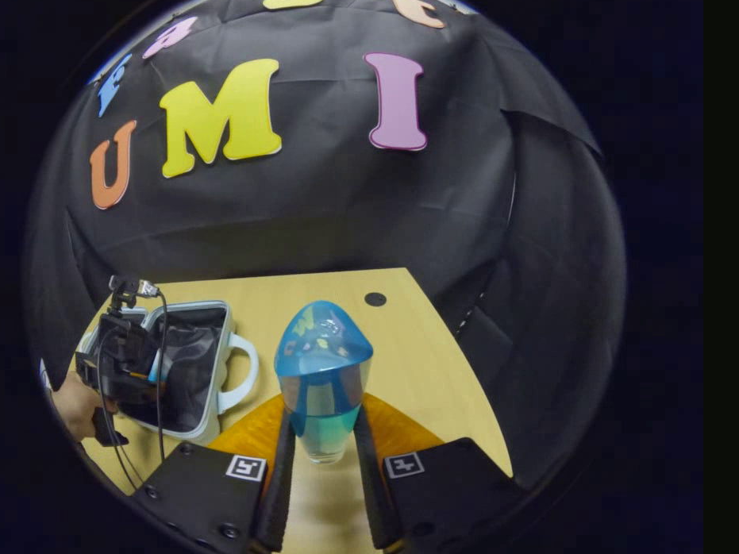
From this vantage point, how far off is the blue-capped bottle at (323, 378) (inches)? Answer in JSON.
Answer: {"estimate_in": 3.1}
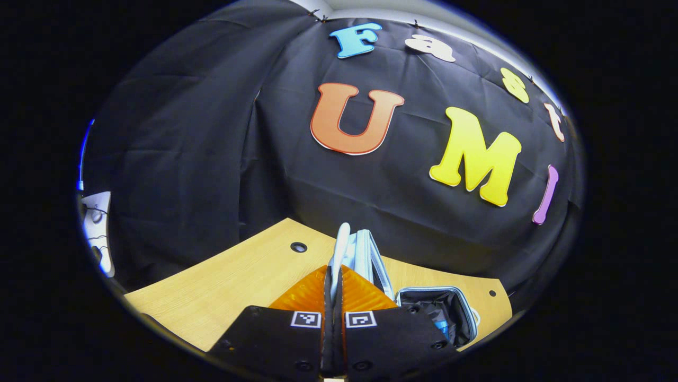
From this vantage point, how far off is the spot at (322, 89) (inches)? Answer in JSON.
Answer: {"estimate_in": 20.9}
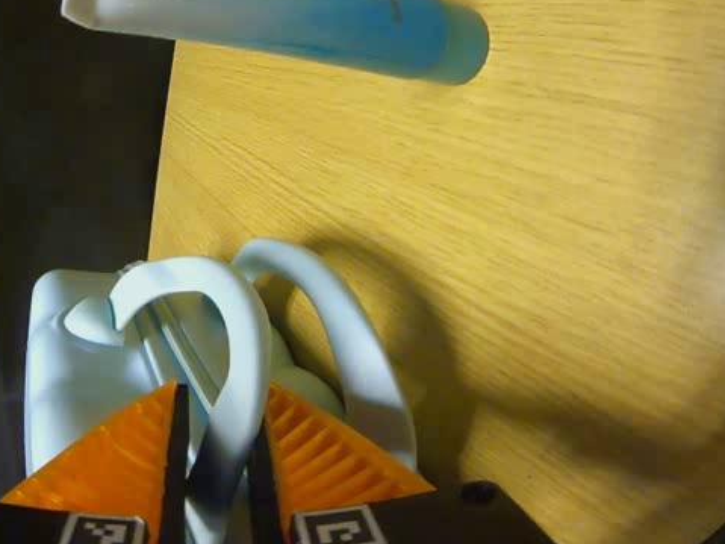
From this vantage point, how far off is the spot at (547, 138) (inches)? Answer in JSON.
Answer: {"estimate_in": 5.4}
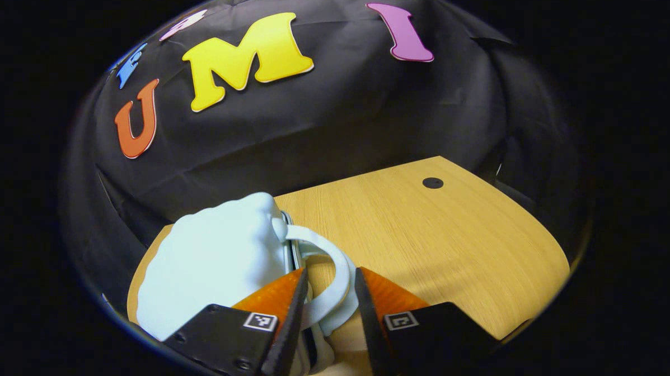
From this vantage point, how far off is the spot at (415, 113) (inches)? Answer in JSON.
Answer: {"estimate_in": 16.3}
